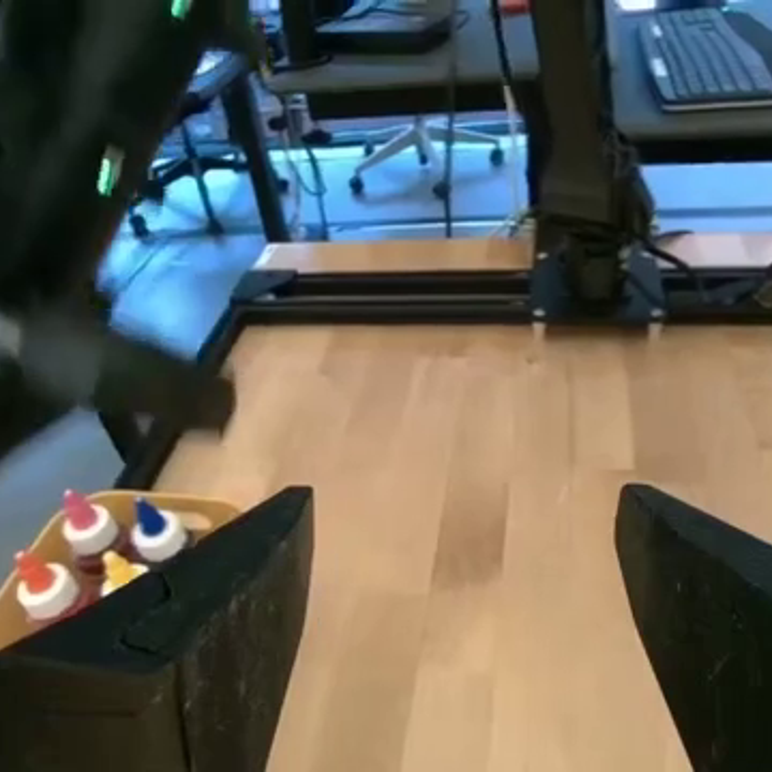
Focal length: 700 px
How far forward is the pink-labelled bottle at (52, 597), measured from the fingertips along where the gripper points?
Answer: 8.6 in
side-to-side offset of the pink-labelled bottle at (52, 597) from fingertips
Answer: left: 8.1 in
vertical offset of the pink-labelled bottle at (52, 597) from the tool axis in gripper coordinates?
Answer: down: 7.0 in
